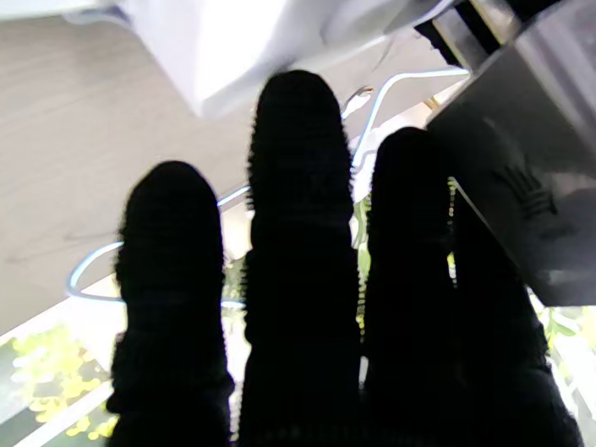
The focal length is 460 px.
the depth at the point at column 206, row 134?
20.6 centimetres.
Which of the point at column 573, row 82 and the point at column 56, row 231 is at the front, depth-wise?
The point at column 573, row 82.
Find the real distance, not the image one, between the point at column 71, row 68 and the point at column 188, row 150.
10.8 centimetres.
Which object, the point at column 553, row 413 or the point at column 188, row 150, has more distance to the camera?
The point at column 188, row 150.
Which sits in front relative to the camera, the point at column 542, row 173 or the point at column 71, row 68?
The point at column 542, row 173.
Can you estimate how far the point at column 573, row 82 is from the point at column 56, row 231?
20.5 centimetres.
